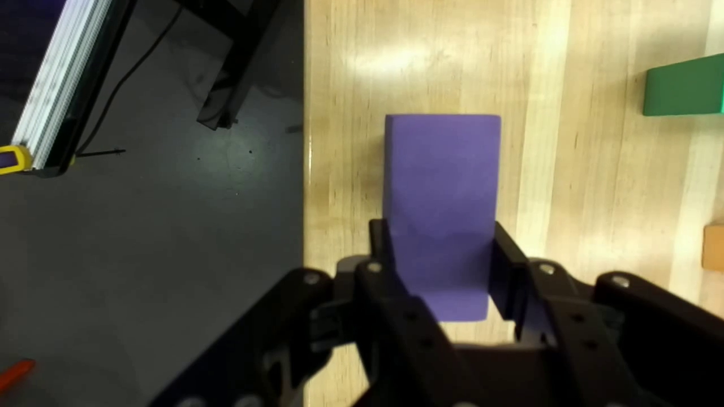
Query: hey which is further back, the purple block at 444,181 or the point at 466,61
Result: point at 466,61
Query: hey which is further back, the point at 132,138 or the point at 527,129
Result: point at 132,138
Query: hey which is further back, the point at 373,85 or the point at 119,118
Result: point at 119,118
Query: I'd like to know the distance between the point at 373,85 and the purple block at 444,181. I need it in millimeters. Number only.
Result: 206
Query: Given 2000 millimeters, is the point at 149,219 nearer the camera than that?
Result: Yep
Query: Camera distance of the point at 94,295 in millimeters? Number only.
Result: 1406
Query: how far the point at 527,129 from the point at 119,118
I need it in millimeters. Number only.
Result: 1348
Query: How far do you reckon the point at 149,219 is from the point at 94,295 in millimeters? Number only.
Result: 333
